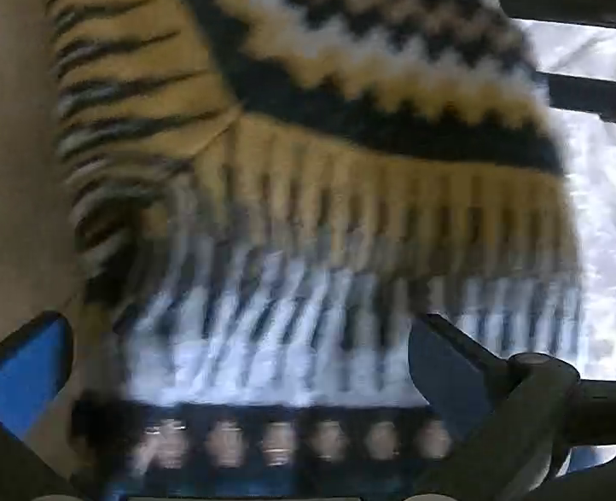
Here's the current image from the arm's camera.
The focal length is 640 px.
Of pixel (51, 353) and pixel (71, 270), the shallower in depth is pixel (51, 353).
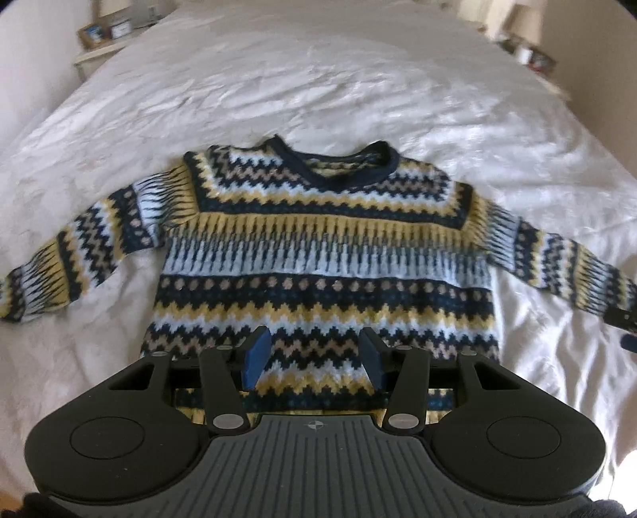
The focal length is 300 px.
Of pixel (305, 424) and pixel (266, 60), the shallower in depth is pixel (305, 424).
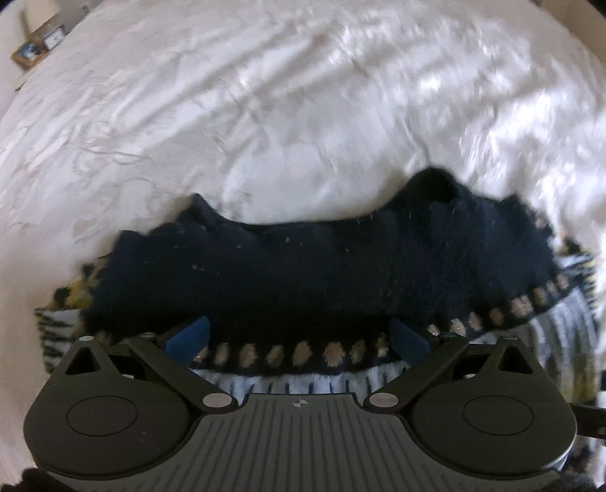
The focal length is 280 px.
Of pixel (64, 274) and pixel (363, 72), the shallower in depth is pixel (64, 274).
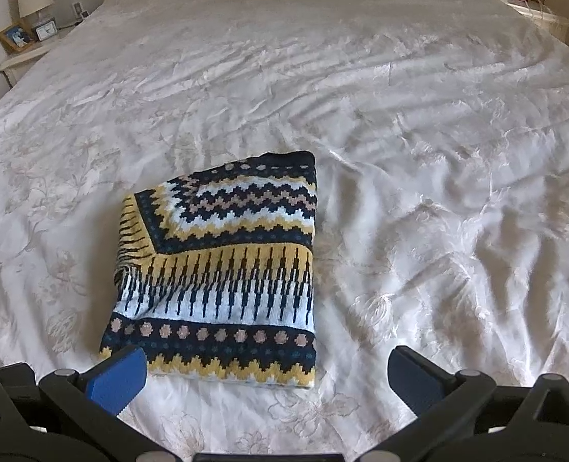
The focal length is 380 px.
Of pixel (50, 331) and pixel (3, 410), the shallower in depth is pixel (3, 410).
